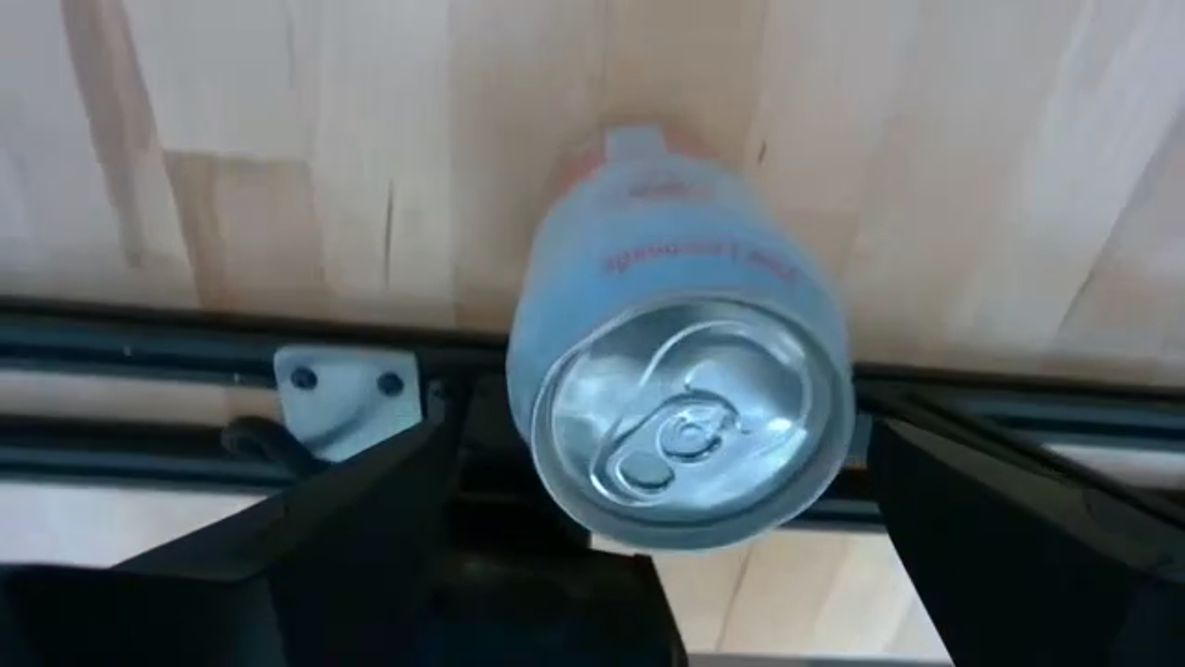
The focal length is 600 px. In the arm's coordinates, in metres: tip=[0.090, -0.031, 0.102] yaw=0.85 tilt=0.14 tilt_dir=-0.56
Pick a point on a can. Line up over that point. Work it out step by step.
Can: pixel (680, 367)
Where the gripper would land: (653, 444)
Error right in the image ≈ 0.004 m
Error up in the image ≈ 0.018 m
Image right, in the arm's axes = (cos(yaw), sin(yaw)) = (cos(0.85), sin(0.85)) = (0.660, 0.751)
Image up, in the arm's axes = (-sin(yaw), cos(yaw)) = (-0.751, 0.660)
Move = error right · image right + error up · image up = 0.004 · (0.660, 0.751) + 0.018 · (-0.751, 0.660) = (-0.011, 0.015) m
Goal = tip + move = (0.090, -0.031) + (-0.011, 0.015) = (0.079, -0.016) m
Length of the move = √((-0.011)² + 0.015²) = 0.019 m
Lined up before the move (within 0.02 m)? 0.019 < 0.02, so yes
